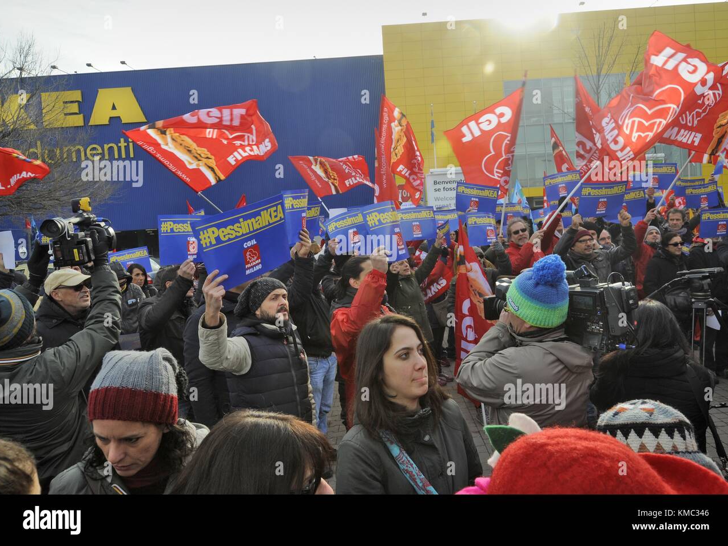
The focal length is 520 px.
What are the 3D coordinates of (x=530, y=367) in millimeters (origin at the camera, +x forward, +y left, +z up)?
(2317, -745, -423)

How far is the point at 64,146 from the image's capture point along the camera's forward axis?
2166cm

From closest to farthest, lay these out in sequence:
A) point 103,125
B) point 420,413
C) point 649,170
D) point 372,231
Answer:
point 420,413, point 372,231, point 649,170, point 103,125

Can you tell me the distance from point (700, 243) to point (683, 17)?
24.4 m

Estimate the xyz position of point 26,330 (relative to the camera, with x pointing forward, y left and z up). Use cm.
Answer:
(233, 151, -26)

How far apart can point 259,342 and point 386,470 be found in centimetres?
173

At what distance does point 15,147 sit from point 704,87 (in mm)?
16025

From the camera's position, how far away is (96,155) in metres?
26.8

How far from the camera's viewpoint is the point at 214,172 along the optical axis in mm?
6363

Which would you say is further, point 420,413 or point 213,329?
point 213,329

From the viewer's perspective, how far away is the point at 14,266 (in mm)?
6360

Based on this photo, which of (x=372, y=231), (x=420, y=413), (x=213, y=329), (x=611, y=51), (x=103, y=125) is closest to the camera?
(x=420, y=413)

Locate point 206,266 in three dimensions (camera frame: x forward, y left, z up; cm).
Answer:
(319, 96, 4)

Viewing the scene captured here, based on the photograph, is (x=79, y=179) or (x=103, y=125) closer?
(x=79, y=179)

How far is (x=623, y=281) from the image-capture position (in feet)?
9.04

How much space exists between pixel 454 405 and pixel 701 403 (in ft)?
4.99

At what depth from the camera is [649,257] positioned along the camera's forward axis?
25.9 feet

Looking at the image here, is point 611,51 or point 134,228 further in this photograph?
point 134,228

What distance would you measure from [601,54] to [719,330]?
15.5 m

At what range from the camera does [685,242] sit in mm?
9680

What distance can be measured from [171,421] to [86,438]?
27.8 inches

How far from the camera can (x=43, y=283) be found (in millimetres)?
3381

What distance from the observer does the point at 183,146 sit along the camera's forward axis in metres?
6.27
